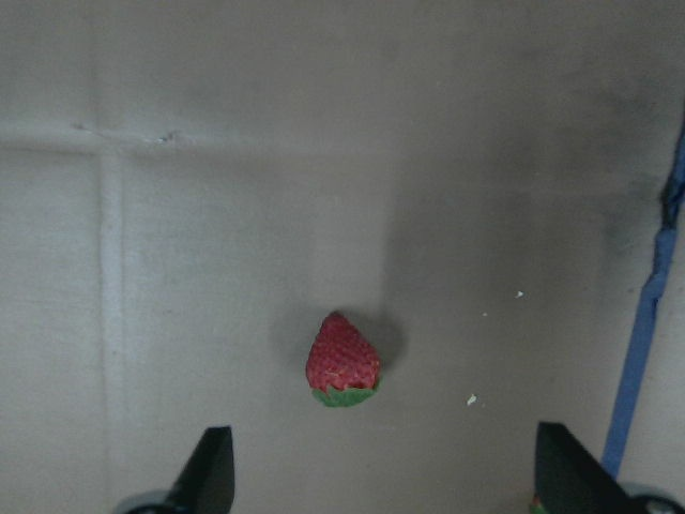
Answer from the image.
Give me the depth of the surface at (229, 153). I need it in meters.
0.205 m
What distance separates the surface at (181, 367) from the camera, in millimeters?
228 mm
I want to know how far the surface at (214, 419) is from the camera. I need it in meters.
0.235 m
